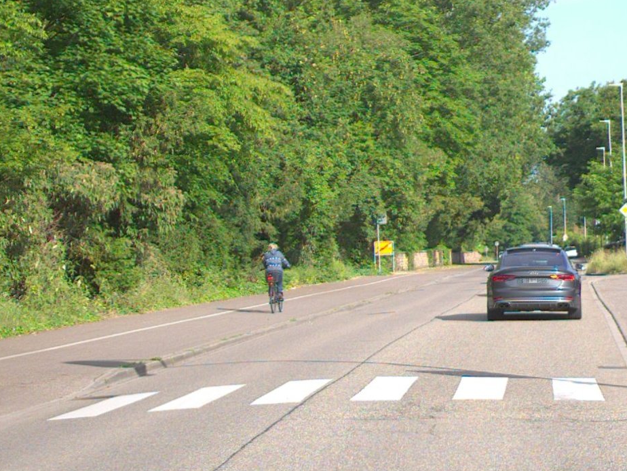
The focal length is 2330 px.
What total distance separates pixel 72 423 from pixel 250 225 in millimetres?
53891

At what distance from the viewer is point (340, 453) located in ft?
58.5

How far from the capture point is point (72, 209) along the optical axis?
5360cm

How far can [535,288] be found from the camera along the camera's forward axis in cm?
4341

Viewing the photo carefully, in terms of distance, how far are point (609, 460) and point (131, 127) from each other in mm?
41454

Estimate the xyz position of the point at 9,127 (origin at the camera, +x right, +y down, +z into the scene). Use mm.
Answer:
(-6704, -2371, 51891)

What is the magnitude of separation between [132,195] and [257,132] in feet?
58.3

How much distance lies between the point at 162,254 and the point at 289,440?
42.6 metres

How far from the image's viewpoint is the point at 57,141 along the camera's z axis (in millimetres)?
47486

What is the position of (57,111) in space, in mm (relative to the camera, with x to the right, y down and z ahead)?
(-5815, -2785, 53203)

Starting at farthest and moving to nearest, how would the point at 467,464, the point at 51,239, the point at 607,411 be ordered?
the point at 51,239
the point at 607,411
the point at 467,464

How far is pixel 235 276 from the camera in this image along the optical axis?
6921 centimetres

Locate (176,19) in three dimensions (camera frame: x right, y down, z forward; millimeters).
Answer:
(-3373, -5264, 57449)

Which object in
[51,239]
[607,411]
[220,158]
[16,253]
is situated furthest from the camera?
[220,158]

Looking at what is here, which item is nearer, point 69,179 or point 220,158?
point 69,179

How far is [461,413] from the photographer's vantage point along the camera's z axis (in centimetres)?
2195

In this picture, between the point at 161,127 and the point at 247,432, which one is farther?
the point at 161,127

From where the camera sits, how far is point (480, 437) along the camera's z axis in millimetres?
19301

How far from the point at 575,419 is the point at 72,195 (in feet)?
106

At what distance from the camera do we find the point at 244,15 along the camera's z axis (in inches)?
2986

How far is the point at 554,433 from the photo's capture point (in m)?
19.8

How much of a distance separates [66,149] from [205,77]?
1603 cm

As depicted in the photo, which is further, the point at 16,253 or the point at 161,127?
the point at 161,127
